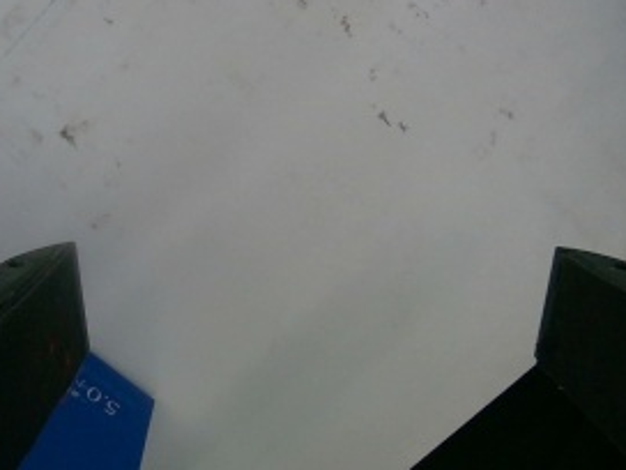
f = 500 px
The camera sees the white sheet at 291,185 at a depth of 10.5 in.
Relative to the camera, the surface at 445,461 is deeper than the surface at 574,319 by 9.7 in.
Looking through the camera, the surface at 620,339 is about 3.1 in away.
Of the surface at 208,275 and the surface at 24,26, the one sitting further away is the surface at 208,275.
From the viewpoint of this photo, the surface at 150,326 is 10.6 in away.
A straight line from the surface at 445,461 to the white sheet at 291,185 would be 8.2 in long.
In the real scene, the surface at 150,326 and the surface at 620,339 are separated by 9.4 in, point to point.
Measured point to point, the surface at 208,275 and the surface at 187,468 are 5.0 in apart.
